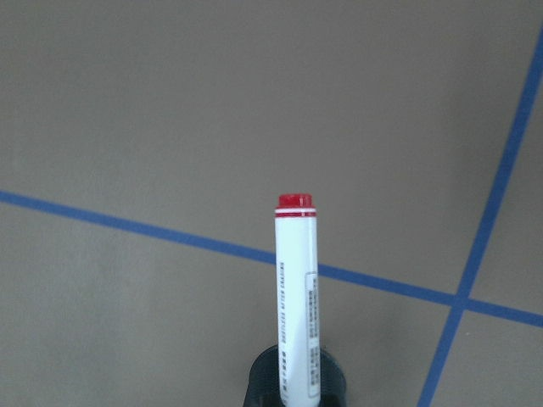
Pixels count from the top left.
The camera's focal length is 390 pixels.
- Is the separation between the spot at (153, 327) and the camera under 18 cm?
(a) Yes (b) No
- (b) No
- Estimate the camera's range to the spot at (523, 242).
(a) 85 cm (b) 145 cm (c) 30 cm (d) 50 cm
- (c) 30 cm
- How far does the camera sit from the spot at (47, 237)?
(a) 11 cm (b) 19 cm (c) 34 cm (d) 6 cm
- (c) 34 cm
- Give me the range from the camera to the spot at (17, 210).
(a) 33 cm (b) 195 cm (c) 60 cm (d) 108 cm
- (a) 33 cm
- Work out how far the spot at (498, 202) is from the camera's viewpoint.
(a) 52 cm (b) 29 cm
- (b) 29 cm
